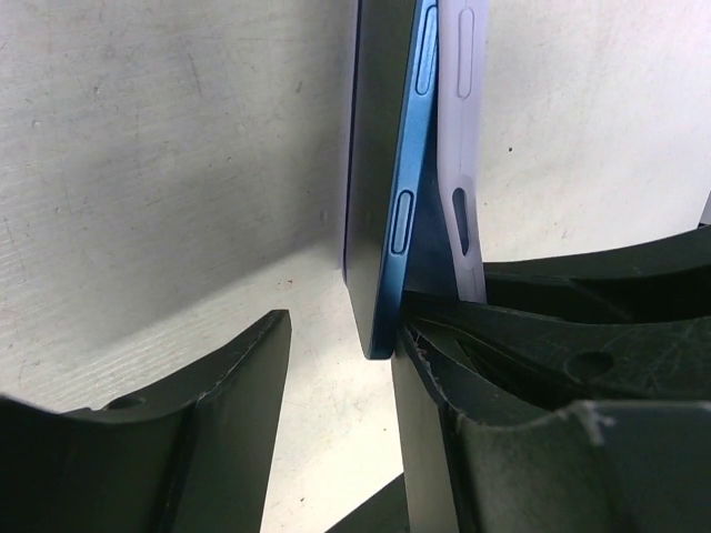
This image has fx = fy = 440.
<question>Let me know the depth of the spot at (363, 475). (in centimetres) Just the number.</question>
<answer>28.3</answer>
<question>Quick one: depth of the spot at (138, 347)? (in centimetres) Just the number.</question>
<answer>15.6</answer>
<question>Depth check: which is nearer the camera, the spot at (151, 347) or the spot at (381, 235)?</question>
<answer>spot at (381, 235)</answer>
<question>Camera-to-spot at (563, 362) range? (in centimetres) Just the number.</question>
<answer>8.9</answer>
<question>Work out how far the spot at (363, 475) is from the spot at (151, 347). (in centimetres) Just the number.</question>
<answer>18.1</answer>
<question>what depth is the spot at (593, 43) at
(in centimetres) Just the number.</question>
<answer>23.7</answer>
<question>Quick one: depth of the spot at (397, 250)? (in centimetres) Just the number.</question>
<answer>12.1</answer>
